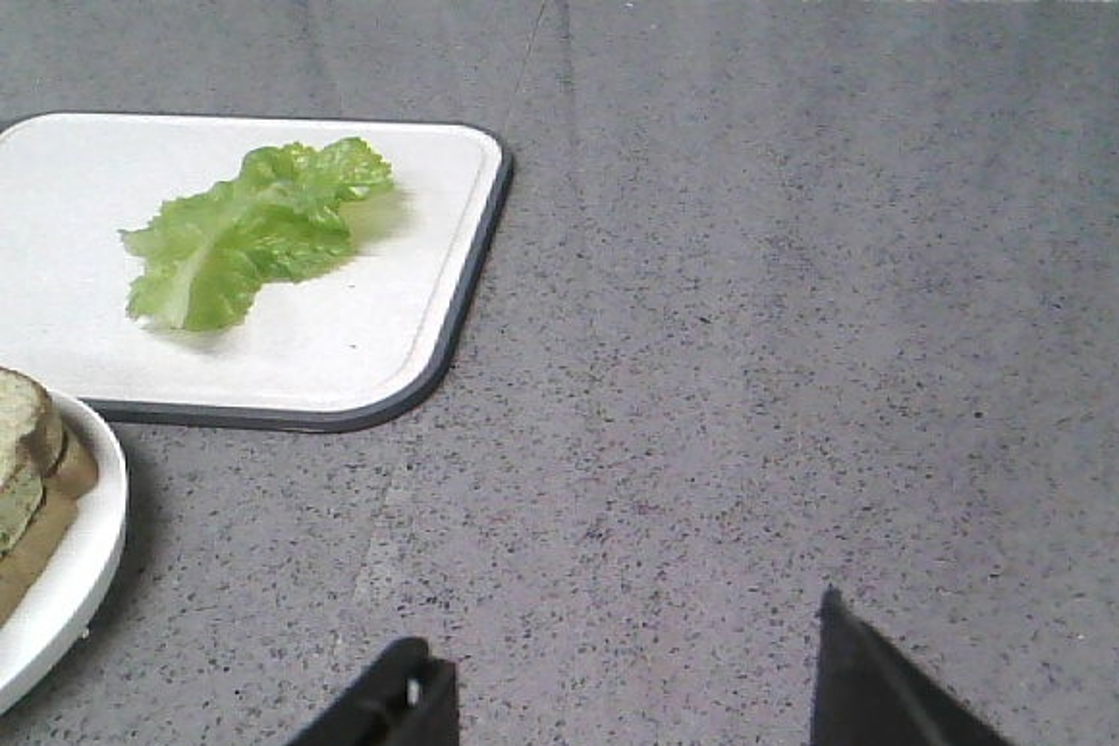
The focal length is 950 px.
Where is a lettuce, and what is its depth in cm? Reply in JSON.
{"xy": [263, 226], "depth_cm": 46.1}
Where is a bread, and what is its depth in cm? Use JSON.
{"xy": [49, 471], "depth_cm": 34.6}
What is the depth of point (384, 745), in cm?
8.8
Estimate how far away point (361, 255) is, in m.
0.471
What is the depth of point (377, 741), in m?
0.088
